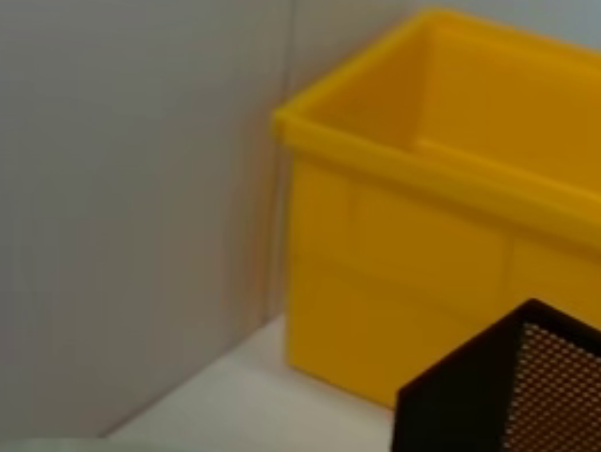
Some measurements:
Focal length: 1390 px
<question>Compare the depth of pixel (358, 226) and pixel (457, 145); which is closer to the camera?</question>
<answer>pixel (358, 226)</answer>
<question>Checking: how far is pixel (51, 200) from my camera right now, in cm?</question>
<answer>45</answer>
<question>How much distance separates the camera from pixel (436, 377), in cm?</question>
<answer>40</answer>
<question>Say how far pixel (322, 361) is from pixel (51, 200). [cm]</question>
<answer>16</answer>
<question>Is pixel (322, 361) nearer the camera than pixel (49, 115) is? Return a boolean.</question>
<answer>False</answer>
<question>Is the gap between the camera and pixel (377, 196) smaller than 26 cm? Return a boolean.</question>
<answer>False</answer>
